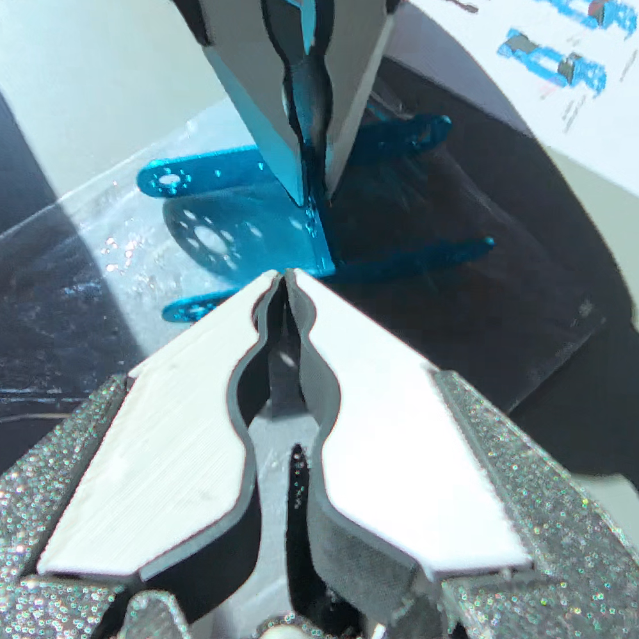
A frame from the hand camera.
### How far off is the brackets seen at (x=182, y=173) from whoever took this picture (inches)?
7.6 in from the camera.

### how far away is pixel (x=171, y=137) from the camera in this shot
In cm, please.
Roughly 21.7 cm.

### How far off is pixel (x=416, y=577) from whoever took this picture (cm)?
I'd say 6.4 cm.

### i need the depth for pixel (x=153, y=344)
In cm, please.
Around 19.2 cm.

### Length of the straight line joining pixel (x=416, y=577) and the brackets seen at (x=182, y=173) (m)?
~0.169 m

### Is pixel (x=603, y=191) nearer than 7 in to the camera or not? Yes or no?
No.

